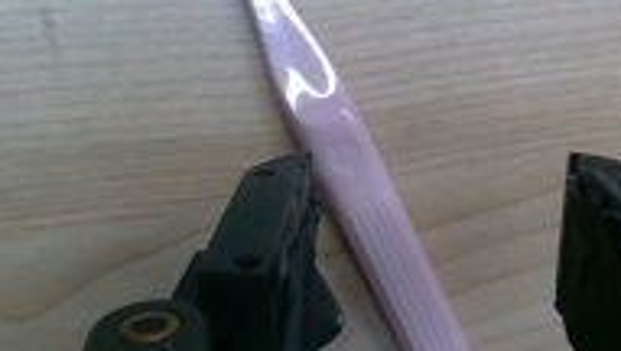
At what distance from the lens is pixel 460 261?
0.143m

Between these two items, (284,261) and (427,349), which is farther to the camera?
(427,349)

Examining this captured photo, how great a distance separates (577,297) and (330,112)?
5.7 centimetres

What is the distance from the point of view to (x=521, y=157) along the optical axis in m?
0.144

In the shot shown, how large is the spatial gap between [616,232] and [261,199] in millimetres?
45

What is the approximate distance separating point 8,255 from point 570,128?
0.112m

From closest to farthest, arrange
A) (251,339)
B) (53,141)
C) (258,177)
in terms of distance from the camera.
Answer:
(251,339) < (258,177) < (53,141)

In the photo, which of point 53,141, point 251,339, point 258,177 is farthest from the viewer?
point 53,141

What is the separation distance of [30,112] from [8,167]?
11mm

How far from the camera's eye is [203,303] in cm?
7.6

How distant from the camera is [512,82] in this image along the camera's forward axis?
0.143 metres

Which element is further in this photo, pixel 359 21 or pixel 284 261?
pixel 359 21

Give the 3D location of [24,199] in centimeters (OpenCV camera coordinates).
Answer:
(-5.0, 0.4, 13.0)

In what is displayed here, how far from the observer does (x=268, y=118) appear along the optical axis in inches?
5.34

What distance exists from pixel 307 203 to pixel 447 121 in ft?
0.174

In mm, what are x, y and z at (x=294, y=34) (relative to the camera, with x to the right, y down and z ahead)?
(-3, -26, 133)

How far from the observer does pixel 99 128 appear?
13.1 centimetres

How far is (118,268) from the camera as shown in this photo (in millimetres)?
133

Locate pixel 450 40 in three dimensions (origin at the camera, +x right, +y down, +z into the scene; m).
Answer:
(0.028, -0.027, 0.140)

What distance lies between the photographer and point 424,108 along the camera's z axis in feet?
0.461

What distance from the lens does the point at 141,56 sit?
5.17 inches

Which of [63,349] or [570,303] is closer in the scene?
[570,303]
